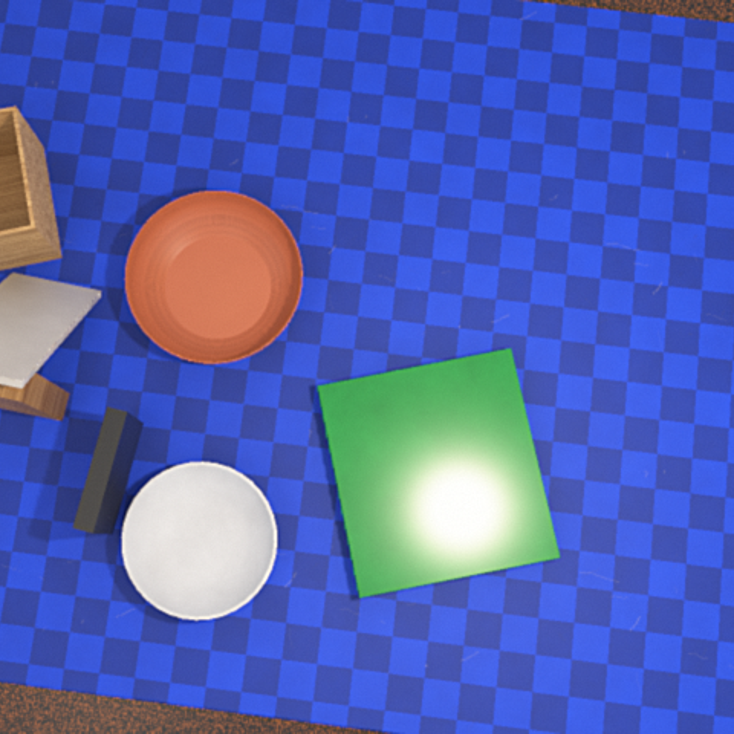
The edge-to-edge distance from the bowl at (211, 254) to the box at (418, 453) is 7 centimeters.
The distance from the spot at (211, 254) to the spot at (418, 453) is 32 centimeters.
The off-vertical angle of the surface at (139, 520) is 37°.
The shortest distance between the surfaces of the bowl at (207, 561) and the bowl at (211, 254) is 11 centimeters.
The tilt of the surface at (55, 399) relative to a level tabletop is 90°.
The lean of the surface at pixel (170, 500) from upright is 52°.
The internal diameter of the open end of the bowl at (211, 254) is 19 centimeters.
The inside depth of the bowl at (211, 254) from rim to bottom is 5 centimeters.
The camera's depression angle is 80°.
